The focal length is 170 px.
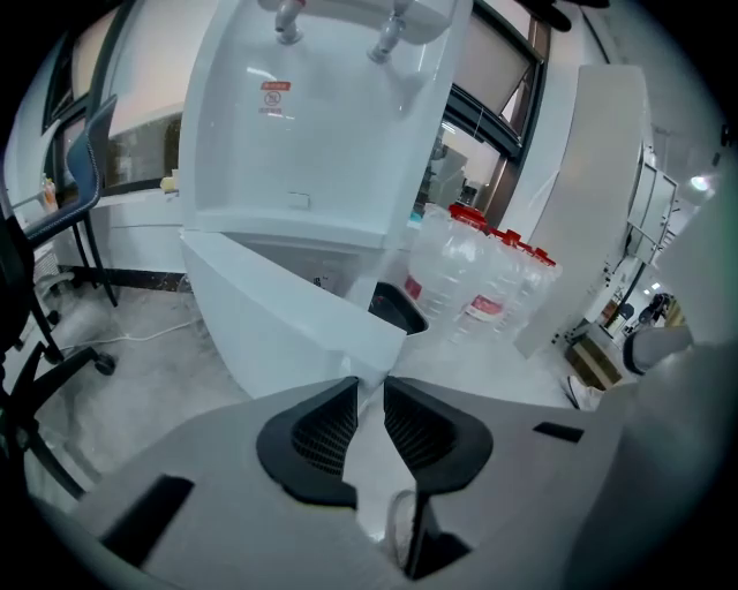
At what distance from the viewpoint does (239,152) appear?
0.14 metres

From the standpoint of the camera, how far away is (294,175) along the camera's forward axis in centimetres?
18.2

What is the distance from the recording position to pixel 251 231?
18.0 cm

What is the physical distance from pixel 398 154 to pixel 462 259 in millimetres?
363

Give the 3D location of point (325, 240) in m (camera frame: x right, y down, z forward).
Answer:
(-0.055, -0.068, 0.213)

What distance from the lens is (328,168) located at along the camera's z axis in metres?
0.19

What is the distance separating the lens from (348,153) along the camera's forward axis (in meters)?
0.18

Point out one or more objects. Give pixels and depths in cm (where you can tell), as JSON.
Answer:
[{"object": "door", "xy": [288, 323]}, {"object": "dispenser", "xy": [311, 115]}, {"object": "waste bin", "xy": [398, 309], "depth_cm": 58.1}]

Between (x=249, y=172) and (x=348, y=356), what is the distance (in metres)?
0.24

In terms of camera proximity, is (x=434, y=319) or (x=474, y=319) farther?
(x=474, y=319)

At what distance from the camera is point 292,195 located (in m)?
0.20

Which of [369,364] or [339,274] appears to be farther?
[339,274]

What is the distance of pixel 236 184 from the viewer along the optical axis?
0.539ft

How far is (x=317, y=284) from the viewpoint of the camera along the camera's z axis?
16.04 inches

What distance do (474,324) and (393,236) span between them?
0.64m

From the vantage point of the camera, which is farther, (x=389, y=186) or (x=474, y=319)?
(x=474, y=319)

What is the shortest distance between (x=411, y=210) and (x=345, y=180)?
0.10 metres

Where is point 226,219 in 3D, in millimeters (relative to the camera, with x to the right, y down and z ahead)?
(-169, -88, 164)
